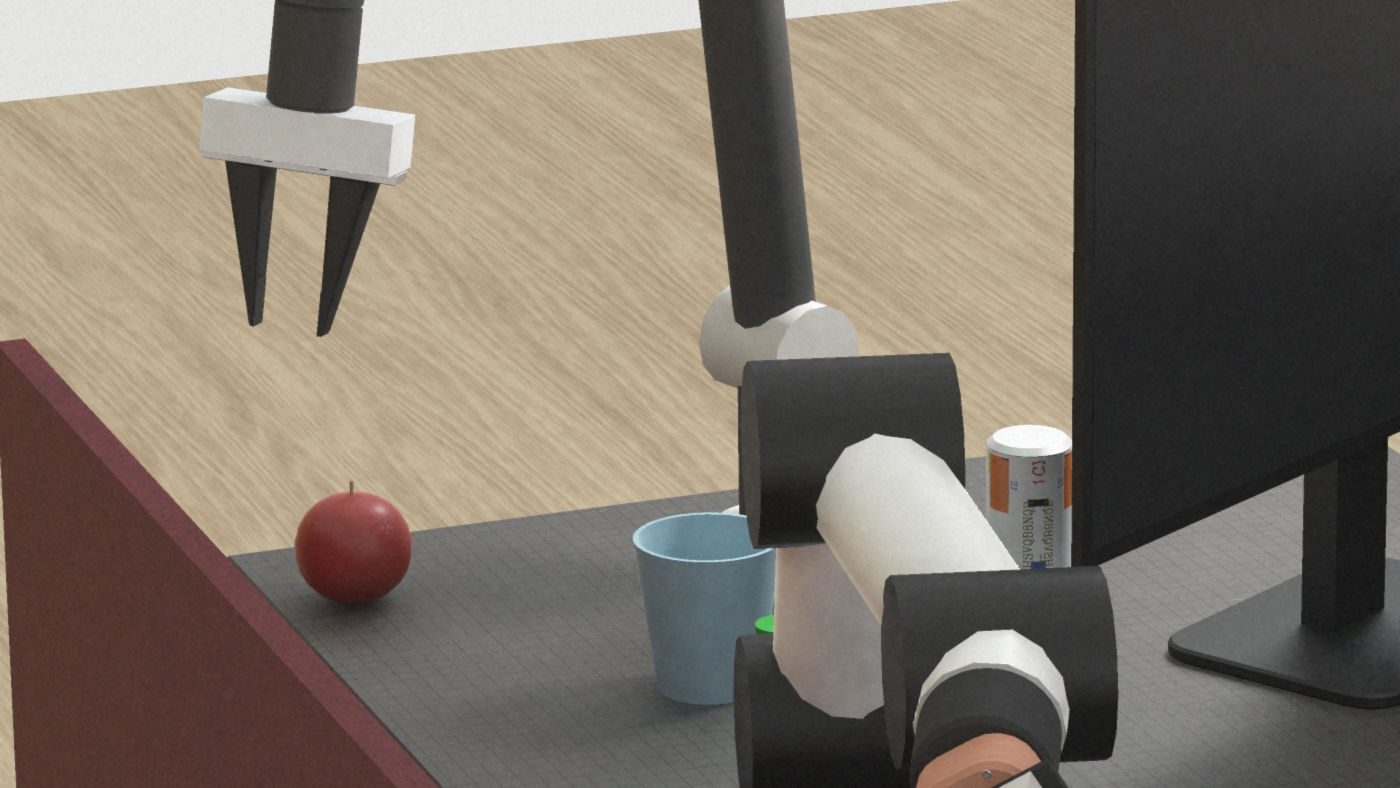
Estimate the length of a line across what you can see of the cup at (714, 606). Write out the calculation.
Actual size ≈ 12.3 cm
Endpoints: (699, 513), (730, 702)
Size in the image = √((730 − 699)² + (702 − 513)²) = 192 px
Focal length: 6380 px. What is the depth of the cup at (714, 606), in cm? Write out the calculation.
Depth = focal length × actual size / size in the image = 6380 × 12.3 / 192 = 408.7 cm
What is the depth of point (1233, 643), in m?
3.928
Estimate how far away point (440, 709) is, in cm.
386.3
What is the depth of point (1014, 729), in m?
3.202
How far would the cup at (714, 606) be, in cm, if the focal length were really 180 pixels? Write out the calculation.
Depth = focal length × actual size / size in the image = 180 × 12.3 / 192 = 11.5 cm
